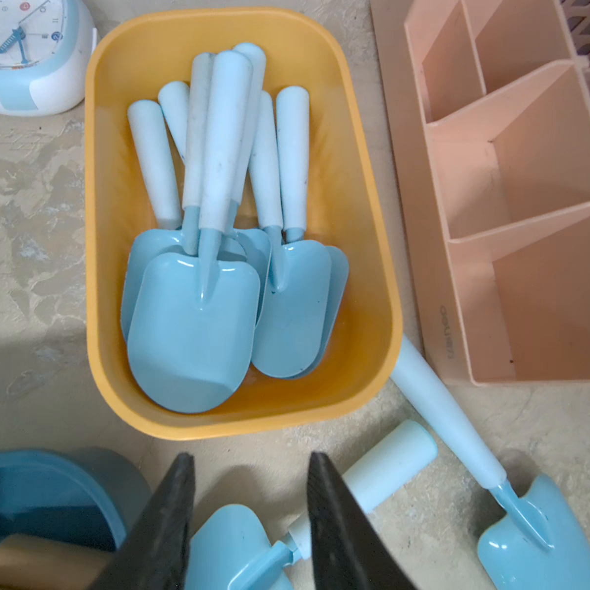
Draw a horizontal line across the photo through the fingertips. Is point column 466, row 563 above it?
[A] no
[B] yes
[A] no
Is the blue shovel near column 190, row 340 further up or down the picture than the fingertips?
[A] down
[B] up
[B] up
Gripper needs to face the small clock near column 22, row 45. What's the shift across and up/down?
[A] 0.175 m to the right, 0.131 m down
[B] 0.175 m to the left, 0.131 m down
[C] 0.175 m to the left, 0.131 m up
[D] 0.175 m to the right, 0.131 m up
[C] 0.175 m to the left, 0.131 m up
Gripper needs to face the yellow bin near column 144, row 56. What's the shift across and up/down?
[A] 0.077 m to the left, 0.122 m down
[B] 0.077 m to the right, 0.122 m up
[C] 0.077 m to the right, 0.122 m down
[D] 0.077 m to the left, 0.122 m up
[D] 0.077 m to the left, 0.122 m up
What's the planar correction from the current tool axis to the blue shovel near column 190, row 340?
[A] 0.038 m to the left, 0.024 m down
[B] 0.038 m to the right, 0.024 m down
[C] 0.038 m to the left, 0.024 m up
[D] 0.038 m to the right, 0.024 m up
[A] 0.038 m to the left, 0.024 m down
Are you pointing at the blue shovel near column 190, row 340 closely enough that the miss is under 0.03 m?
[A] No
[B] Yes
[A] No
